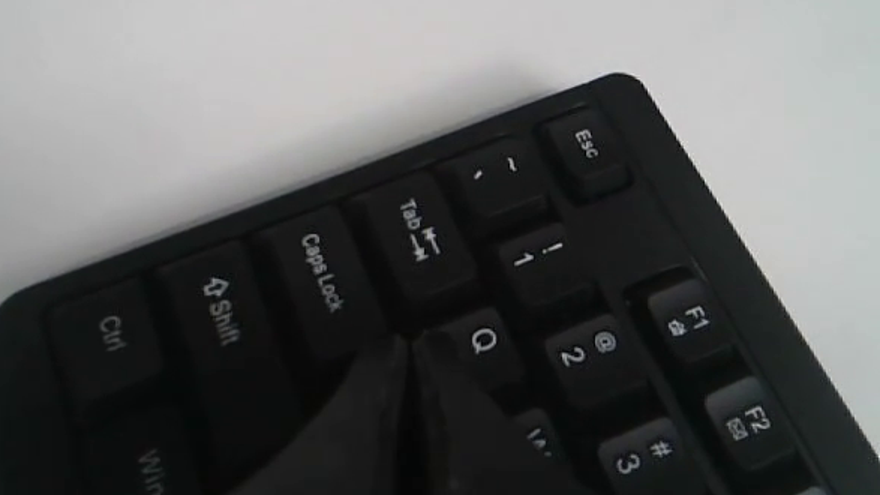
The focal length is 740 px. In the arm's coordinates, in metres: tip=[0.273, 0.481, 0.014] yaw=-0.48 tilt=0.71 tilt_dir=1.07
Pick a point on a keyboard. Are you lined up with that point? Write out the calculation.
Keyboard: pixel (221, 323)
Going straight down, the gripper lands at: (401, 437)
Gap right in the image ≈ -0.032 m
Gap up in the image ≈ 0.017 m
Image right, in the arm's axes = (cos(yaw), sin(yaw)) = (cos(-0.48), sin(-0.48)) = (0.887, -0.462)
Image up, in the arm's axes = (-sin(yaw), cos(yaw)) = (0.462, 0.887)
Move = gap right × image right + gap up × image up = -0.032 × (0.887, -0.462) + 0.017 × (0.462, 0.887) = (-0.021, 0.030) m
Target = tip + move = (0.273, 0.481) + (-0.021, 0.030) = (0.252, 0.511) m
Distance to move = √((-0.021)² + 0.030²) = 0.037 m
Lined up (within 0.02 m)? 0.037 ≥ 0.02, so no
